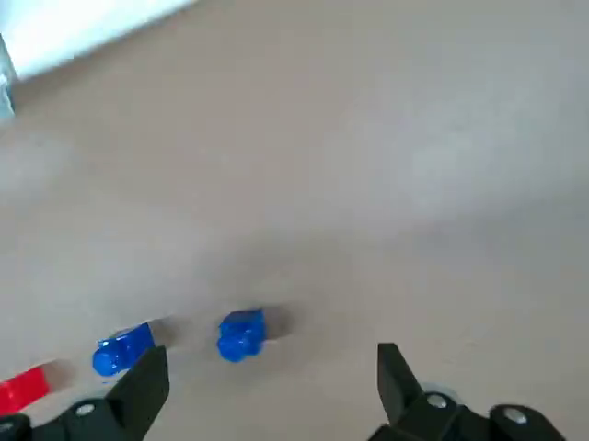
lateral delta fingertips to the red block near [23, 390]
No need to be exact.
Left 27 centimeters.
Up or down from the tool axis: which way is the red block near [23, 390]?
Down.
